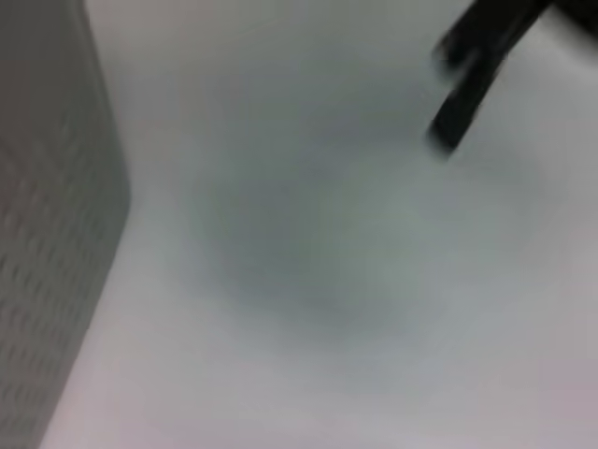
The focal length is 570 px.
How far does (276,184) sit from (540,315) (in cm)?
14.6

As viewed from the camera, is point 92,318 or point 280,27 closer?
point 92,318

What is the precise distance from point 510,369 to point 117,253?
0.194 metres

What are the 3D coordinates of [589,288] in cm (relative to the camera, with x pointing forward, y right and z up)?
(29.0, 14.9, -3.1)

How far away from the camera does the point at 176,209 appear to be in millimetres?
273

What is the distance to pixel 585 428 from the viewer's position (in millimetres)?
273

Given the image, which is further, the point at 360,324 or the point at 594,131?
the point at 594,131

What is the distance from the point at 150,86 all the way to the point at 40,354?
146 millimetres

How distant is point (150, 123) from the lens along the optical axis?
0.928 feet

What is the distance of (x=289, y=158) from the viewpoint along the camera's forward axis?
11.30 inches

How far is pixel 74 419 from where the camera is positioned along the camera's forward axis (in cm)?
24.4

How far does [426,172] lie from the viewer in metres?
0.294

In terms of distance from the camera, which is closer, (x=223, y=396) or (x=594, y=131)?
(x=223, y=396)

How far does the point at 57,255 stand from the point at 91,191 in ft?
0.090

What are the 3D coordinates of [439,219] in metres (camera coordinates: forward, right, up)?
(0.289, 0.074, 0.004)

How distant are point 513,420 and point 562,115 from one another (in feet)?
0.536

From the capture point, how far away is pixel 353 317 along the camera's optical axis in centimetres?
27.1

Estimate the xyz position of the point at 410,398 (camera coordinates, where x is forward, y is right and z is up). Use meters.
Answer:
(0.266, 0.054, -0.079)

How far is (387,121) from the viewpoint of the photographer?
11.76 inches

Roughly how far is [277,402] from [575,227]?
0.578ft

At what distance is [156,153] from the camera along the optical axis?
0.279 metres
